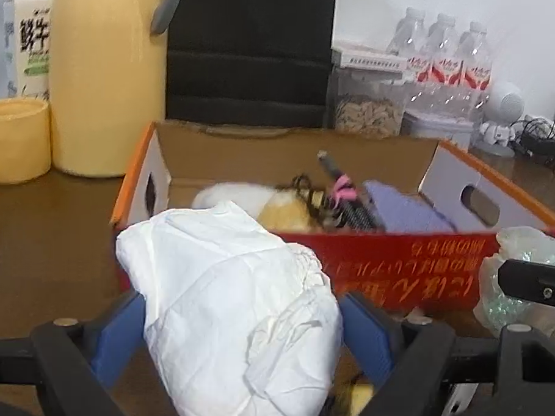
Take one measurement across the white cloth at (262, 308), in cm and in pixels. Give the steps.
Actual span ≈ 6.0 cm
Edges: (147, 347), (329, 286)
Apparent span = sqrt((329 - 147)^2 + (347 - 286)^2) = 192 px
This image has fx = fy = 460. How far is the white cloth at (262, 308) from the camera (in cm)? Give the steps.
Distance from the camera = focal length * actual span / apparent span = 460 * 6.0 / 192 = 14.4 cm
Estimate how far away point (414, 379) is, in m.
0.07
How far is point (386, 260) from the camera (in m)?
0.27
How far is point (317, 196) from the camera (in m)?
0.33
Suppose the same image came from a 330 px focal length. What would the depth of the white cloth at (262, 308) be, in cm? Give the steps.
Distance from the camera = focal length * actual span / apparent span = 330 * 6.0 / 192 = 10.3 cm
